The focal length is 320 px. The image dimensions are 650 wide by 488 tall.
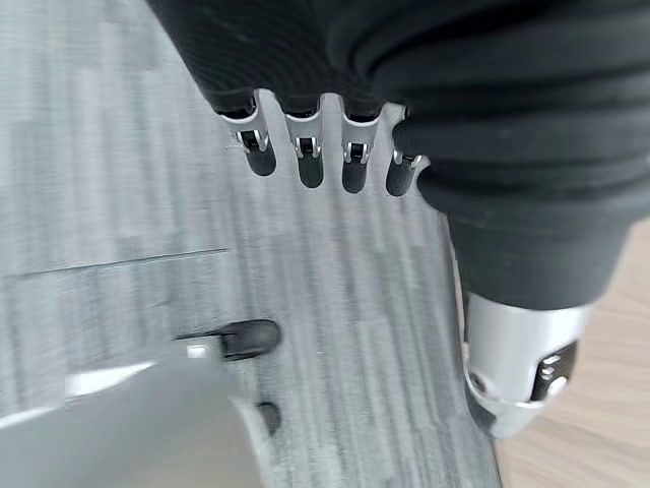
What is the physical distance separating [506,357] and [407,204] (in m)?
0.681

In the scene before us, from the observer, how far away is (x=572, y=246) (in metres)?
0.056

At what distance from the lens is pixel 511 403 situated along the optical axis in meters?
0.078

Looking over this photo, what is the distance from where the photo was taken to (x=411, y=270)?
2.311 ft

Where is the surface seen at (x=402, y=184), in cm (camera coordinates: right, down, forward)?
(3.9, -4.3, 17.4)

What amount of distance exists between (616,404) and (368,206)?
521mm

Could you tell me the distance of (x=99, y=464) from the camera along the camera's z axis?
0.426 feet

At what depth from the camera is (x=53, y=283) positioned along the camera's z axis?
506mm

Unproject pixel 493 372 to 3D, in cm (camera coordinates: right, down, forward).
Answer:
(3.9, 2.7, 7.7)

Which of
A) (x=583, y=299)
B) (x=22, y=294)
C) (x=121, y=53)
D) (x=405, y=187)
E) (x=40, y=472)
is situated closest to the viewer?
(x=583, y=299)

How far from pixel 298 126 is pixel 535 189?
0.114 metres

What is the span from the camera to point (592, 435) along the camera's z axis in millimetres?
493

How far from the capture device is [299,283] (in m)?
0.623

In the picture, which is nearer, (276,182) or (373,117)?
(373,117)

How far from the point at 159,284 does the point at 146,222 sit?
11.2 centimetres

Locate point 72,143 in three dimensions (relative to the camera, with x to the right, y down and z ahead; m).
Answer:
(-0.442, -0.203, 0.542)

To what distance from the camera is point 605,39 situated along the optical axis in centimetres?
4.0

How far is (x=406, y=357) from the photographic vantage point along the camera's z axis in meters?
0.672

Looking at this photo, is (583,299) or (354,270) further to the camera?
(354,270)

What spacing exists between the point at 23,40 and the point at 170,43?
0.240 m

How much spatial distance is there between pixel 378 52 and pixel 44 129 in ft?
2.329

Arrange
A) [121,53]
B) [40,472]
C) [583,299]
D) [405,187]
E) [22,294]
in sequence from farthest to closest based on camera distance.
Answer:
[121,53], [22,294], [405,187], [40,472], [583,299]

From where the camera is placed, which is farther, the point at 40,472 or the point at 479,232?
the point at 40,472
